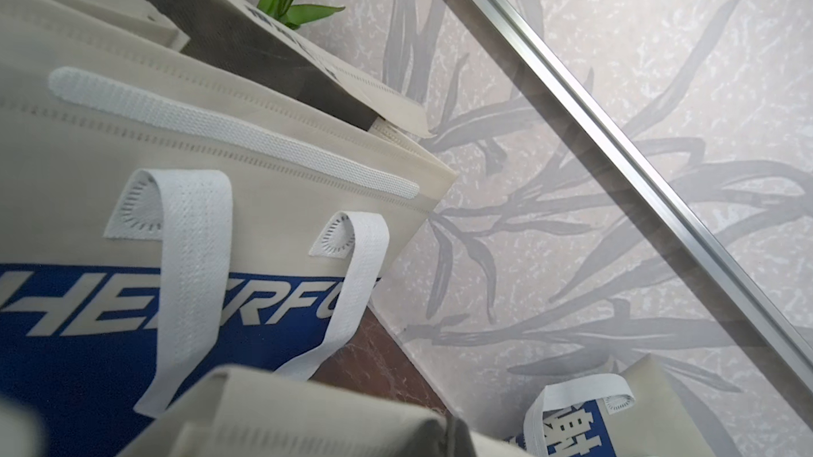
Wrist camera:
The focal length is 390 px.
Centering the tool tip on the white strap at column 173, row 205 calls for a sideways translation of 10.3 centimetres to the left.
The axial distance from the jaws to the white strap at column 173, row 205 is 7.0 centimetres.
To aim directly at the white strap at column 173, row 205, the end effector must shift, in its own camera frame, up.
